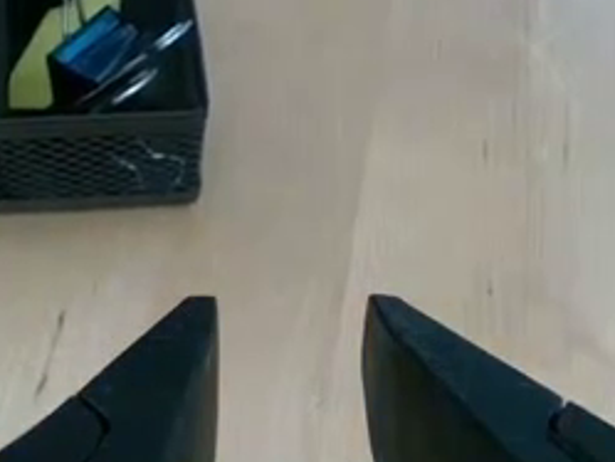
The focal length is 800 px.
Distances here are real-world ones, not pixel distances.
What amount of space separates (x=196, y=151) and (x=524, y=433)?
0.140m

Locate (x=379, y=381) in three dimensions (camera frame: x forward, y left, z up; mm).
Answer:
(95, -8, -17)

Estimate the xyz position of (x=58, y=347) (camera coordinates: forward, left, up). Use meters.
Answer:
(0.187, 0.060, -0.028)

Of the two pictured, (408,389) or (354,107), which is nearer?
(408,389)

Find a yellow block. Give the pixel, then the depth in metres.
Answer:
(33, 60), 0.205 metres

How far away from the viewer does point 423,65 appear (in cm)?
26.0

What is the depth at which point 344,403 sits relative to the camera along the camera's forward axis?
0.635 feet

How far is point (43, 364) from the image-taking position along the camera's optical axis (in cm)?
18.4

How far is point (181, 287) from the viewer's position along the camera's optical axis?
202 millimetres

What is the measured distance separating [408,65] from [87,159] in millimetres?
115

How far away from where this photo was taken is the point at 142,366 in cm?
8.2

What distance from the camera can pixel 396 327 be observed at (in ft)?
0.312

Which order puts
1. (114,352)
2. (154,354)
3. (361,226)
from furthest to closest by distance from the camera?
1. (361,226)
2. (114,352)
3. (154,354)

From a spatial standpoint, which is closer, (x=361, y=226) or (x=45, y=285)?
(x=45, y=285)

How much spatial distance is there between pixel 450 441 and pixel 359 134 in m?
0.170

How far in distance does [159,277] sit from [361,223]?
0.058 meters

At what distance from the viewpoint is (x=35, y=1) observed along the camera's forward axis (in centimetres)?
22.5

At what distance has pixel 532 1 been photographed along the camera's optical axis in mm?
287
